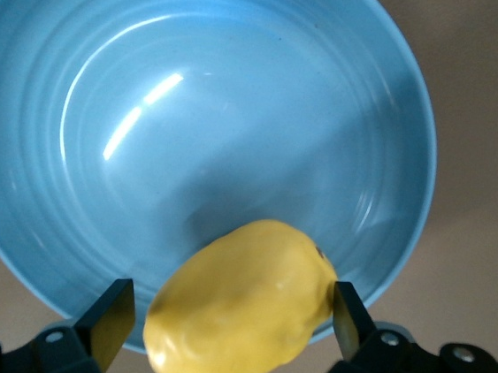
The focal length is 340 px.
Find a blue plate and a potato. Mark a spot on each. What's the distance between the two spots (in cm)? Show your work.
Blue plate: pixel (196, 84), depth ≈ 15.4 cm
Potato: pixel (241, 303), depth ≈ 13.0 cm
Gap across the image ≈ 9.1 cm
Depth gap = 15.4 − 13.0 = 2.4 cm
Straight-line distance = √(gap across the image² + depth gap²) = √(9.1² + 2.4²) = 9.4 cm
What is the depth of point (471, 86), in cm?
14.6
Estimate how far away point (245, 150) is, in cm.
15.9
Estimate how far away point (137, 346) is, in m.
0.174
